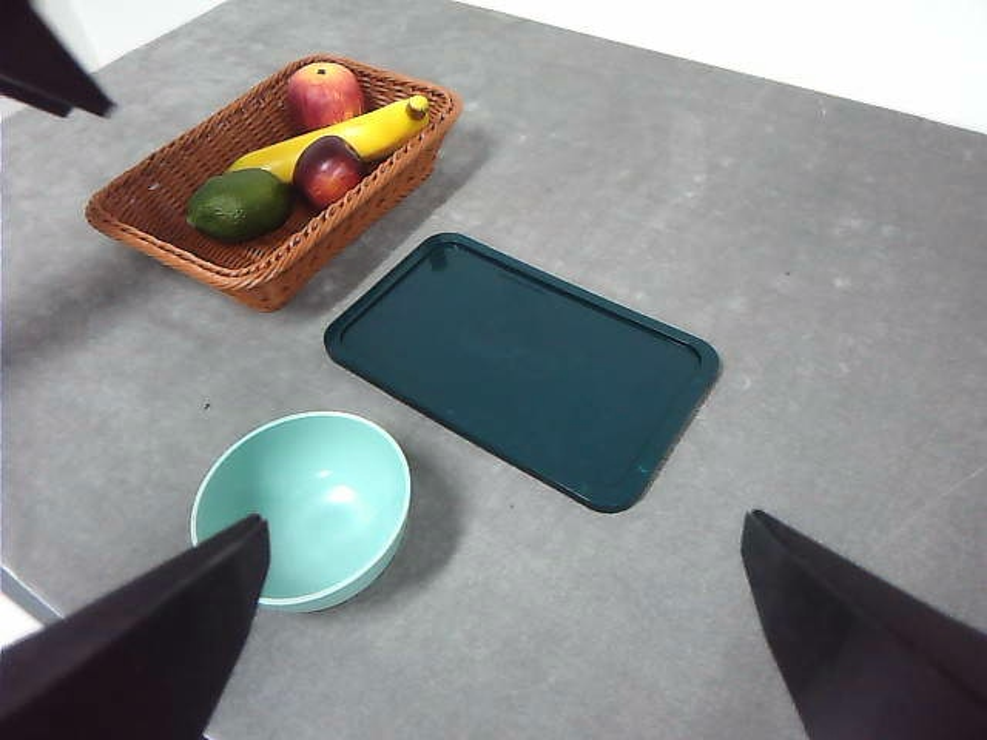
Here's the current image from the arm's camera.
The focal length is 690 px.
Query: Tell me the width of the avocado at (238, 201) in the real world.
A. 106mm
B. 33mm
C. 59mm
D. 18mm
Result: C
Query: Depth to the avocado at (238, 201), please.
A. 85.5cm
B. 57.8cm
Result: B
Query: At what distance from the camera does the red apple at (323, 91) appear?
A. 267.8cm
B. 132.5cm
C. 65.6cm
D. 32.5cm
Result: C
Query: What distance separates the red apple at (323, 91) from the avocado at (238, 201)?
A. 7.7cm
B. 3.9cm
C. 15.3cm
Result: C
